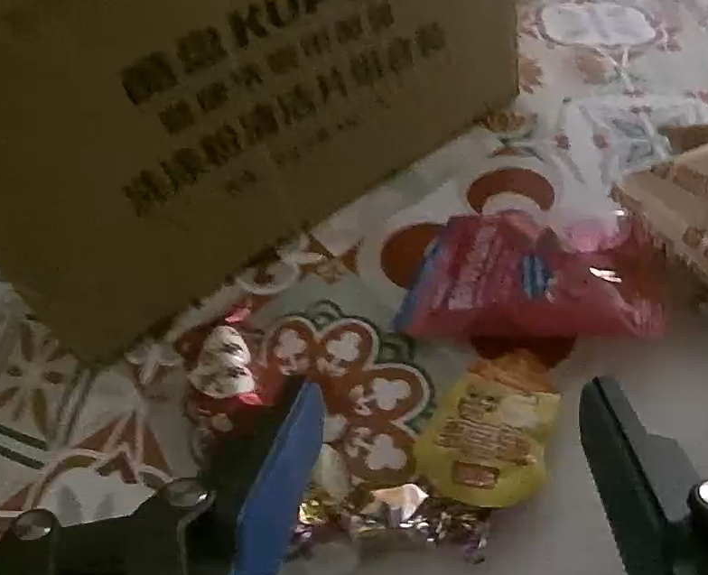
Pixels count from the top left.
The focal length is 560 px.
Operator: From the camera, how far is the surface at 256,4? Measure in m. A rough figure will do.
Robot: 0.16 m
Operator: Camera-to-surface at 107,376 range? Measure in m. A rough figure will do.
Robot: 0.20 m
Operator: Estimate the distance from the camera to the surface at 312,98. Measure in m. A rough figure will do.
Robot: 0.19 m
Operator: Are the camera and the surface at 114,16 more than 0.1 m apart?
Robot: yes
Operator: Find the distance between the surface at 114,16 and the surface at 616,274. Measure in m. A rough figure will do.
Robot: 0.16 m
